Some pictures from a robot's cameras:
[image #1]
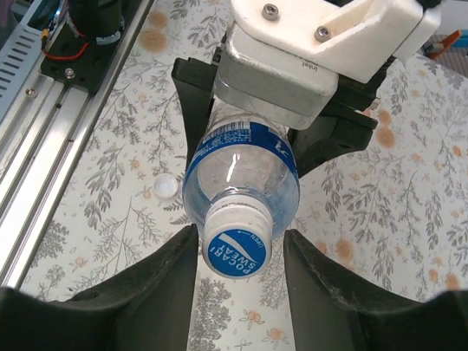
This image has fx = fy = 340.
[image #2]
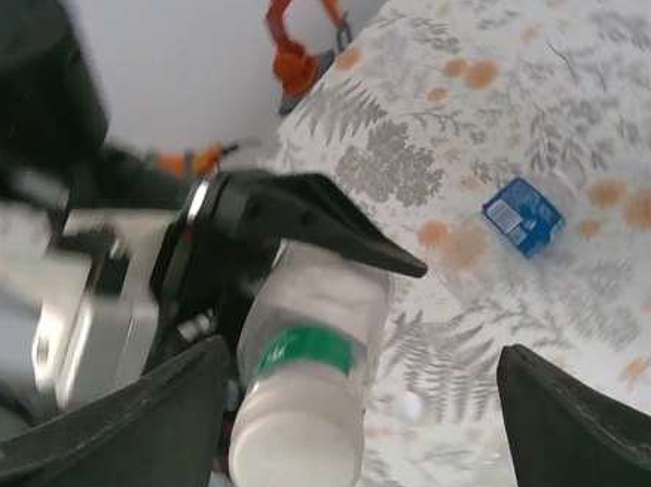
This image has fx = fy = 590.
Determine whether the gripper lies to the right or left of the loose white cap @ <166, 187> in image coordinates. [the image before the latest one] right
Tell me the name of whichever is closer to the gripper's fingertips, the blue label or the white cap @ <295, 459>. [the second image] the white cap
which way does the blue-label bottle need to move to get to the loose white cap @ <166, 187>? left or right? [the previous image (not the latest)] left
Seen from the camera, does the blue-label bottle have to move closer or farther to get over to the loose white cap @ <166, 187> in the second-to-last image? farther
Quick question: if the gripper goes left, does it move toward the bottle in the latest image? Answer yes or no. yes
